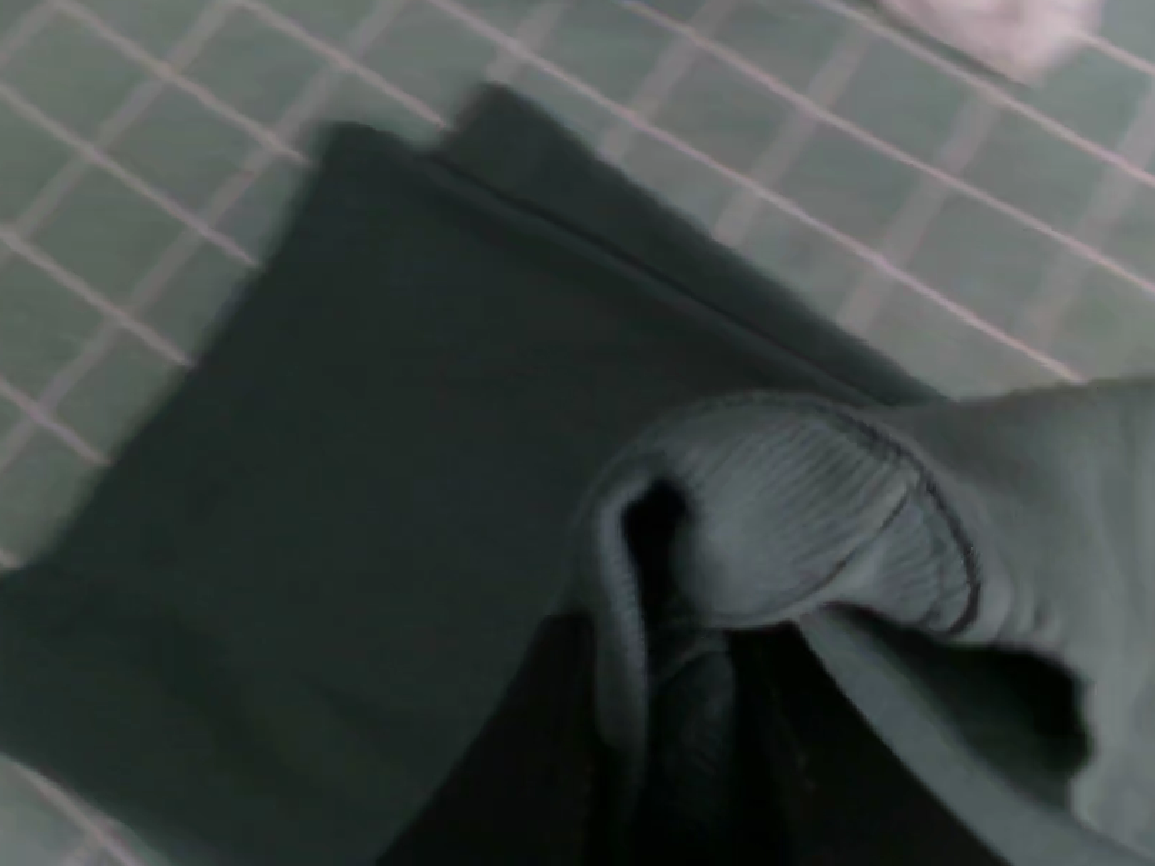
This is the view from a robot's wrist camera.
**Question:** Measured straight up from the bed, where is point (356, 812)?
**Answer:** Its height is 2.2 cm.

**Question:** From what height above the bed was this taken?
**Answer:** The camera is at 36.4 cm.

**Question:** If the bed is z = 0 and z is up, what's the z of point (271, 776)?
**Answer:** It's 1.9 cm up.

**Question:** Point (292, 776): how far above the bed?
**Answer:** Its height is 2.0 cm.

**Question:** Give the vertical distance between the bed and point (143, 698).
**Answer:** It's 1.6 cm up.

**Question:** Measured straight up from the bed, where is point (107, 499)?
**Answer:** Its height is 0.0 cm.

